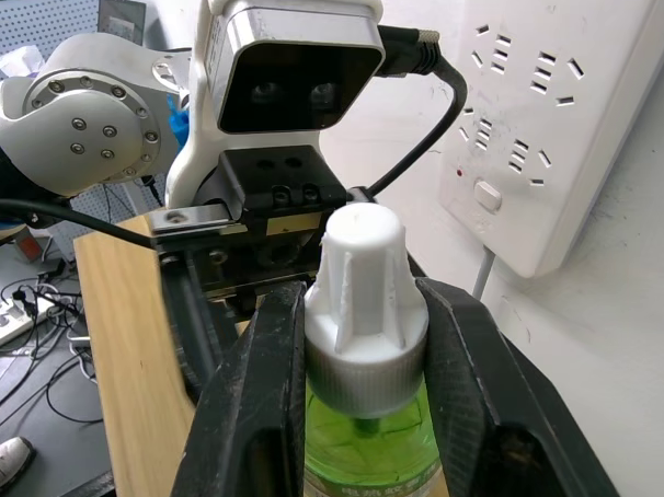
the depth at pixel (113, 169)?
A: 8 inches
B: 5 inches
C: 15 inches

A

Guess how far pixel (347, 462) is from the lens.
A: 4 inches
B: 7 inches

A

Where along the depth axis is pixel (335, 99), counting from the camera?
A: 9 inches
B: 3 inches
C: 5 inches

C

